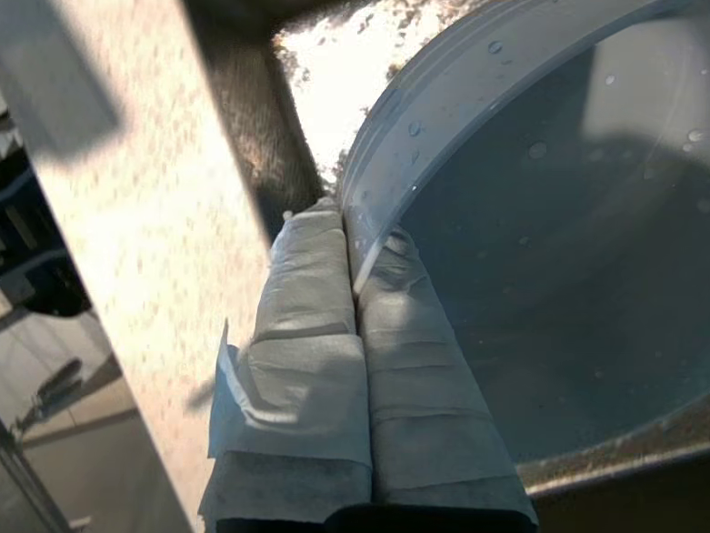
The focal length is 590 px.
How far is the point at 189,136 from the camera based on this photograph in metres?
0.272

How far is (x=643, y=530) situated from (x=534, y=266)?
16.35 inches

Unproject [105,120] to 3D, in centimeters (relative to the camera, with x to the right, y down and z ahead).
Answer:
(-11.9, -7.0, 26.8)

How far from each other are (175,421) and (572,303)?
21.0cm

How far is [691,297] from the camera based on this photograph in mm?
190

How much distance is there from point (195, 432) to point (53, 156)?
0.161 metres

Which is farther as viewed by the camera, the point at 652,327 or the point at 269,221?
the point at 269,221

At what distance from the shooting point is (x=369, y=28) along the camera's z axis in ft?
1.486

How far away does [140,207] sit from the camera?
0.278 m

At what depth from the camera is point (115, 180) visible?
0.900 ft

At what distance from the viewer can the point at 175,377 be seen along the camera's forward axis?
0.301 metres

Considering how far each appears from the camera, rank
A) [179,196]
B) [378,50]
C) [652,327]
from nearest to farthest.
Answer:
[652,327], [179,196], [378,50]

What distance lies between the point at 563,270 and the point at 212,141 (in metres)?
0.165

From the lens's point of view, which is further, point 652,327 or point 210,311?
point 210,311

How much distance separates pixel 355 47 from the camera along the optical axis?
457mm

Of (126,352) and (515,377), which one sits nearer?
(515,377)

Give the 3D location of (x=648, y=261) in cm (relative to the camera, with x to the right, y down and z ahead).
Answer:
(9.2, -0.2, 19.6)

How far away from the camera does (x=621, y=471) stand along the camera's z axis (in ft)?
1.831

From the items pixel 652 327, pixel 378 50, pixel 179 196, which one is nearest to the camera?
pixel 652 327

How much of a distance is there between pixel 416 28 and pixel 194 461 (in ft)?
1.148

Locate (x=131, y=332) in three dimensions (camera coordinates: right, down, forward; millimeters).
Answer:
(-116, 34, 293)

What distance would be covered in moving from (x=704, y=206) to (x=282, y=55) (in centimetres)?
34.6

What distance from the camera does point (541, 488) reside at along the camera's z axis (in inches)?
22.05
